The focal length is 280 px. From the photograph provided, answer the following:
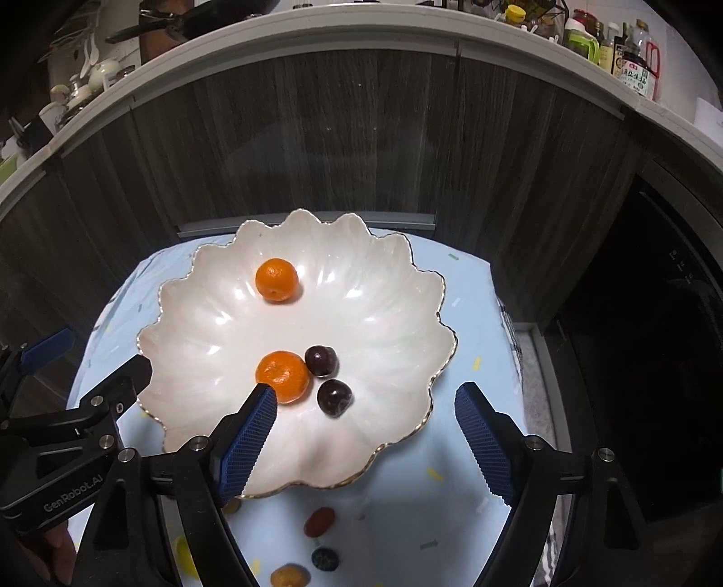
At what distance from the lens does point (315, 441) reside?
0.690 ft

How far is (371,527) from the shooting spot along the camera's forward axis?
170mm

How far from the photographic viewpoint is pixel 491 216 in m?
0.502

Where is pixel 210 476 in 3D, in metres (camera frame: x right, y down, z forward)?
(-0.044, 0.047, 0.060)

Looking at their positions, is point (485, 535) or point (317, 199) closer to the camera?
point (485, 535)

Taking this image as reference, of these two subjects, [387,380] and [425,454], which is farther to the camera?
[387,380]

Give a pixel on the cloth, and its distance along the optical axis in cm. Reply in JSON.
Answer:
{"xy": [470, 343], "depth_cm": 27.0}

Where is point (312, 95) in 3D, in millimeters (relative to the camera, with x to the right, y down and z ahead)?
(-84, -337, 336)

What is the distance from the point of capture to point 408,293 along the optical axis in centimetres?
26.3

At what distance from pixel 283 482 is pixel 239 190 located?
1.685 ft

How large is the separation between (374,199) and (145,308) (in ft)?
1.415

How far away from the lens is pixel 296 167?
0.442m

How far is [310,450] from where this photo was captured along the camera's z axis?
0.202m

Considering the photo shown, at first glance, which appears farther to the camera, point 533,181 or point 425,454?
point 533,181

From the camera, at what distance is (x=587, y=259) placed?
1.660 ft

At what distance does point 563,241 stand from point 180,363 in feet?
2.439

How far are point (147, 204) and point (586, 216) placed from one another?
101.0cm

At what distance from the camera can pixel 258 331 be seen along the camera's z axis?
0.285 meters
